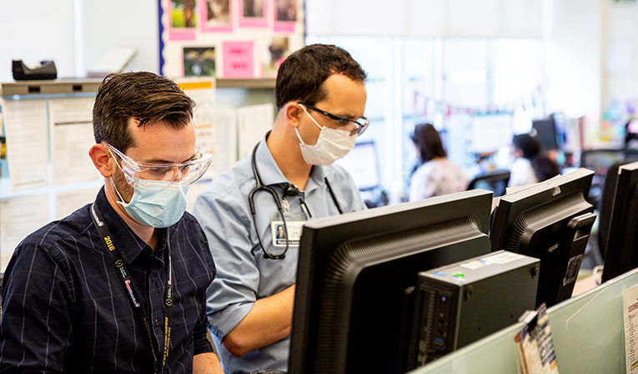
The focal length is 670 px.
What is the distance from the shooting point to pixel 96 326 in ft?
4.21

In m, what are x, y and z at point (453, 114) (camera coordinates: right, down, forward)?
(1.10, -0.59, 5.49)

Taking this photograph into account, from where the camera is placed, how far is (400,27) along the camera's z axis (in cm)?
494

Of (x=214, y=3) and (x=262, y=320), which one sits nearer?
(x=262, y=320)

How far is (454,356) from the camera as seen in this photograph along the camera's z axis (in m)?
0.86

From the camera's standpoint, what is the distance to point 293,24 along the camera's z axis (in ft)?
11.8

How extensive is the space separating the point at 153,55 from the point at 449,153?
295cm

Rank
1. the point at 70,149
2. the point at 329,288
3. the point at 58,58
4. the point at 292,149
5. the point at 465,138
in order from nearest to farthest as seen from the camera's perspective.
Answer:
the point at 329,288, the point at 292,149, the point at 70,149, the point at 58,58, the point at 465,138

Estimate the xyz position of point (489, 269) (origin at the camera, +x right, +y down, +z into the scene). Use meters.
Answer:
(0.25, 0.12, 1.00)

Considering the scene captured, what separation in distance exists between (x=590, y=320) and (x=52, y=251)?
3.23 feet

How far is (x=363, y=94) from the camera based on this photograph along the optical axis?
1853 millimetres

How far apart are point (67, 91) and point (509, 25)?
429cm

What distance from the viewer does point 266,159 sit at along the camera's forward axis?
1.79 metres

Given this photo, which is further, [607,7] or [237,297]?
[607,7]

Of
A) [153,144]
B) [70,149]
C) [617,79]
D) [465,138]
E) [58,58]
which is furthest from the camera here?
[617,79]

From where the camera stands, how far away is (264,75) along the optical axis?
11.9 feet

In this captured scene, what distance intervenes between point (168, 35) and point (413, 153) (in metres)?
2.40

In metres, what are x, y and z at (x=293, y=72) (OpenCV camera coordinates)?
(-0.07, -0.31, 1.84)

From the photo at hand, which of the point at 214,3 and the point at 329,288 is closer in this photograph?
the point at 329,288

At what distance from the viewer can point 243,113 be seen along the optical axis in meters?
2.89

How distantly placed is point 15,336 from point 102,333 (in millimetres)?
162

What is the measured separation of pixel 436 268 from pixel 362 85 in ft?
3.03

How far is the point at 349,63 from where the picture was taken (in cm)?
184
